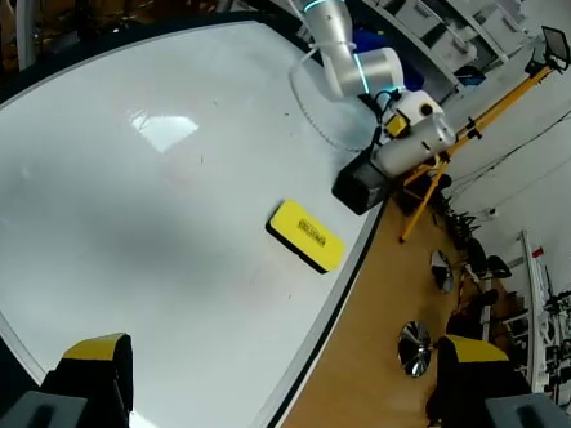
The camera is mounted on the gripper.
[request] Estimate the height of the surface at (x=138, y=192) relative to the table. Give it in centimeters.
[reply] About 0.0 cm
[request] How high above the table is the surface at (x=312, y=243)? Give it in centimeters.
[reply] About 2.3 cm
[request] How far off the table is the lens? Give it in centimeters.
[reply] About 29.5 cm
